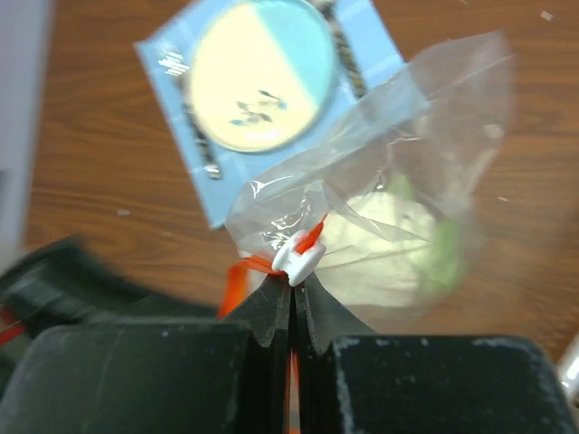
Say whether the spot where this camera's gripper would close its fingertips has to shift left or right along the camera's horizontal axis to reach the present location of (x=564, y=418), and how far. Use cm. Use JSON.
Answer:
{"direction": "right", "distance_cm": 2.4}

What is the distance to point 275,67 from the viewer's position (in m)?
0.45

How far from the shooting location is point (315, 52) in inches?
17.06

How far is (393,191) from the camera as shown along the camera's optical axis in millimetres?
389

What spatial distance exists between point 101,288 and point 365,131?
1.048 ft

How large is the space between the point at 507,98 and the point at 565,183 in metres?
0.11

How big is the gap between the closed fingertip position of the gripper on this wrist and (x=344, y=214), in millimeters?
232

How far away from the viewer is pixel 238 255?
18.44 inches

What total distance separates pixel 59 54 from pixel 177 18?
0.24 meters

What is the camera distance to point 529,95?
366 millimetres

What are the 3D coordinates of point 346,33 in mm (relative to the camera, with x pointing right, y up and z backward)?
(61, 229, -428)

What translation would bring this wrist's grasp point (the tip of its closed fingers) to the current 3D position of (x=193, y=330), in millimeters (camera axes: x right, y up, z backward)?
(-9, 8, 115)

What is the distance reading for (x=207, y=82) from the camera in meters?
0.48

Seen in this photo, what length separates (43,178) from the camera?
0.59 metres

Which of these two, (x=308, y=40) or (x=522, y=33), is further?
(x=308, y=40)

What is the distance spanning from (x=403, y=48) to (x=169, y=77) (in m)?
0.32

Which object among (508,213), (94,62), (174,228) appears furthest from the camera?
(94,62)

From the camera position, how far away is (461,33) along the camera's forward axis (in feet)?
1.28

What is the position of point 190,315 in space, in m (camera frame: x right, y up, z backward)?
(-0.061, -0.053, -0.203)

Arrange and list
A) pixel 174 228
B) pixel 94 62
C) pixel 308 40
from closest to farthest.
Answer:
pixel 308 40
pixel 174 228
pixel 94 62

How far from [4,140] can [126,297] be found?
1.950 ft

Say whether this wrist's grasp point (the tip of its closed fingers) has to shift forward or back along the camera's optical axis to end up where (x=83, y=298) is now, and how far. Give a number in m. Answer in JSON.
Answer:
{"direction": "forward", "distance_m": 0.026}

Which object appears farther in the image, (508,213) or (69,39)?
(69,39)

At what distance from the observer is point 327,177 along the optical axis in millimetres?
406

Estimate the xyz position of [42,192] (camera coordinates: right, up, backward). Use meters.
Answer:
(-0.429, 0.051, -0.592)

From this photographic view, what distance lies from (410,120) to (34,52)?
2.120 ft
